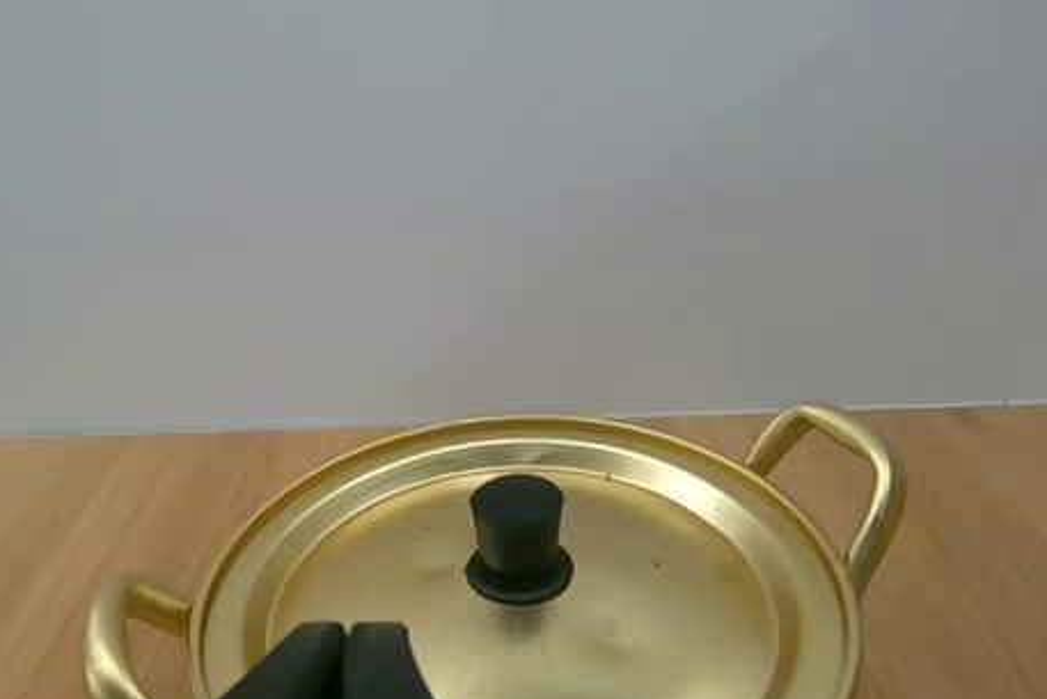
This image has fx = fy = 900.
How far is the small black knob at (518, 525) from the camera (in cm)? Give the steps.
True span ≈ 3.2 cm
Edge pixels: (518, 475), (518, 603)
Apparent span = 603 - 475 = 128 px
Distance from the camera = focal length * true span / apparent span = 900 * 3.2 / 128 = 22.5 cm
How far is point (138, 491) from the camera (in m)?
0.416
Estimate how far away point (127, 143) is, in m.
0.380
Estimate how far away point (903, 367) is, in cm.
41.4
